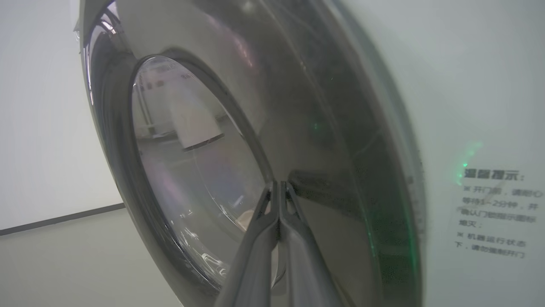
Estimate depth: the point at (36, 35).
Estimated at 99.5 centimeters.

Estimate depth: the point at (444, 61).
Estimated at 7.9 centimeters.

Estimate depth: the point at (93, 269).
Estimated at 84.9 centimeters.

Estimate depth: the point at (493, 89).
Estimated at 7.2 centimeters.

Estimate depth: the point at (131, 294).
Estimated at 70.7 centimeters.

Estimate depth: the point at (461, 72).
Estimated at 7.7 centimeters.

